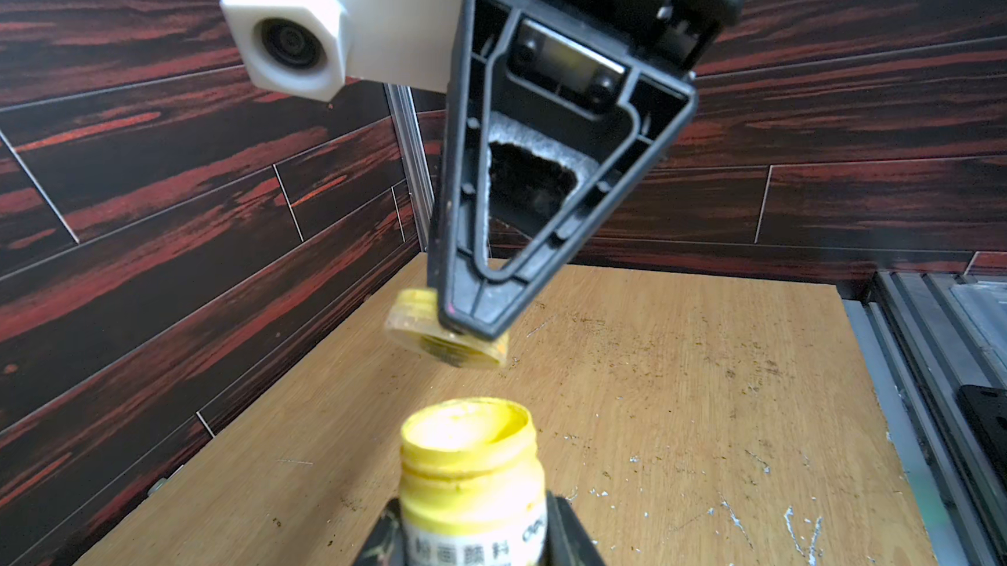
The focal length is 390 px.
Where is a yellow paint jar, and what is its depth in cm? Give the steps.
Position in the image: (473, 474)
Endpoints: (402, 516), (545, 507)
Size in pixels = sqrt((545 - 402)**2 + (516 - 507)**2) = 143 px
True size ~ 2.9 cm
Depth = focal length * true size / size in pixels = 390 * 2.9 / 143 = 7.9 cm
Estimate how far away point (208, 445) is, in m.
0.49
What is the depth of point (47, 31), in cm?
33.3
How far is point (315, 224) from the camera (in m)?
0.60
